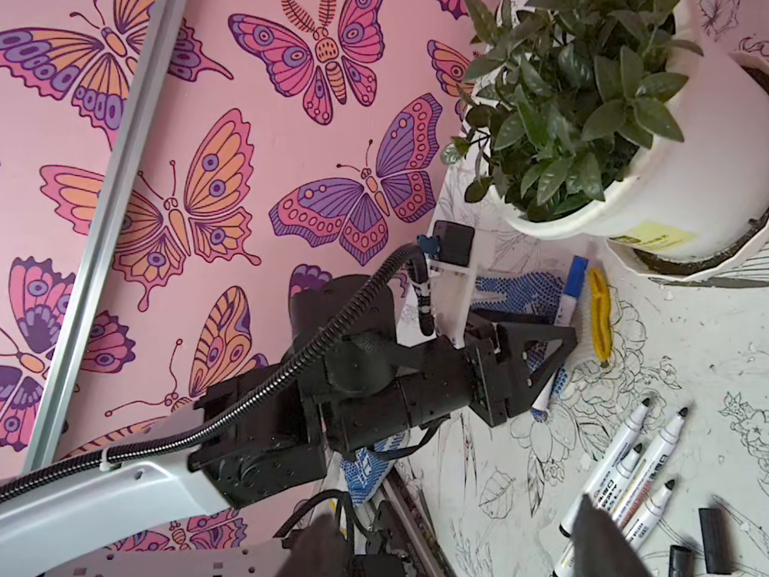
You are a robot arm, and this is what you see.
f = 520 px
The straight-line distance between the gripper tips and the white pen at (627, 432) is 338 mm.
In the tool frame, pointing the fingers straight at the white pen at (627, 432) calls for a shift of 133 mm to the right and 209 mm down.
